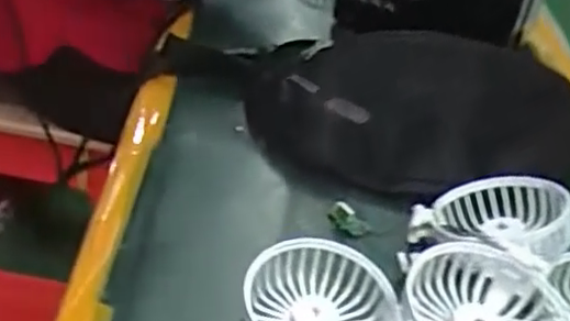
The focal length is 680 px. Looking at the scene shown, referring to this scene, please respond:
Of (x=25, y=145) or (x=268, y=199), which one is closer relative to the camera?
(x=268, y=199)

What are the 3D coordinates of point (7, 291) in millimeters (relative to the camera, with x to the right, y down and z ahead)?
(-445, 209, 1086)

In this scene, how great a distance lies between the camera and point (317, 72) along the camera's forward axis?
574 mm

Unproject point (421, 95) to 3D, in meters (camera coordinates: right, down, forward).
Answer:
(0.103, -0.050, 0.528)

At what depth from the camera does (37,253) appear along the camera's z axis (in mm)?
1477

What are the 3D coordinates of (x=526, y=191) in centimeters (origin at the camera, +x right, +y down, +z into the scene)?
(17.3, 2.1, 51.1)

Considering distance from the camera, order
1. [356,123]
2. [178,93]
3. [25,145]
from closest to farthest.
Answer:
[356,123]
[178,93]
[25,145]

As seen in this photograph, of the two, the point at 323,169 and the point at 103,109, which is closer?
the point at 323,169

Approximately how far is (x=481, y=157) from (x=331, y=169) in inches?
4.80

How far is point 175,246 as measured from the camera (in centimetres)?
50.0

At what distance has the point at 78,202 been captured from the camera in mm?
1395

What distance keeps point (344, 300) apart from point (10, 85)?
727 millimetres

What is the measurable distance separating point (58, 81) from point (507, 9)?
601 mm

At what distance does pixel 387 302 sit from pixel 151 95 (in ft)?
0.939

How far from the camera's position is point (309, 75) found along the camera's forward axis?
0.577 meters

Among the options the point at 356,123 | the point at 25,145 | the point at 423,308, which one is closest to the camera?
the point at 423,308

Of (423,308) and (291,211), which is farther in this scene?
(291,211)

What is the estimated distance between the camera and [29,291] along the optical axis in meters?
1.079

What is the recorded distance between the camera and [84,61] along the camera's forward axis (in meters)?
0.859

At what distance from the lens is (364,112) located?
1.825 ft

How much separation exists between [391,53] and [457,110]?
0.224ft

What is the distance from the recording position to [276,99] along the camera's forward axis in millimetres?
598

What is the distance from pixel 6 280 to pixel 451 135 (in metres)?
0.807
